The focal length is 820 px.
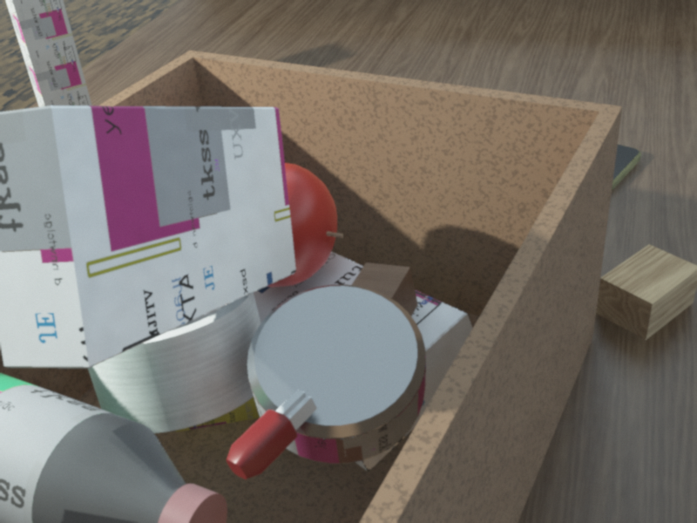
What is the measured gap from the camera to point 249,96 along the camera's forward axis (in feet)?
1.86

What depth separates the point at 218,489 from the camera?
1.545ft

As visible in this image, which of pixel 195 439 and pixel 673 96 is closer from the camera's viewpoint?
pixel 195 439

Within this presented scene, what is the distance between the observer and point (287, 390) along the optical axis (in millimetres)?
375

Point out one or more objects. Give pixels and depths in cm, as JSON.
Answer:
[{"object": "can", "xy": [341, 370], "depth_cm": 38.0}, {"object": "block", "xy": [646, 291], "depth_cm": 54.4}, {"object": "plug", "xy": [269, 436], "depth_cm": 34.4}, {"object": "box", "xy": [133, 224], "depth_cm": 30.9}]

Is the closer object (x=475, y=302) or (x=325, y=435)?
(x=325, y=435)

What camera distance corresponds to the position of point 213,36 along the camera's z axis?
1105mm

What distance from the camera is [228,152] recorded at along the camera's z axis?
1.249 feet

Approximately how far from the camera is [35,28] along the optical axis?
775 millimetres

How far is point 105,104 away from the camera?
1.691 feet

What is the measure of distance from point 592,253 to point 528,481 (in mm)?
134

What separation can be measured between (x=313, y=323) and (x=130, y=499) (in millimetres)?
119

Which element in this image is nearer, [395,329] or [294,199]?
[395,329]

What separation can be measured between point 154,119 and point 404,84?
21.9cm

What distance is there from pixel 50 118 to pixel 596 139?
28.0cm

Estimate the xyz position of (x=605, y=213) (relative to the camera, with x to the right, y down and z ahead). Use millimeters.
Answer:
(153, -29, 489)

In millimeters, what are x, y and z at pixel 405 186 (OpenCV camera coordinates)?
(38, -50, 547)

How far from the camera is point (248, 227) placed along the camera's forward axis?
397 mm
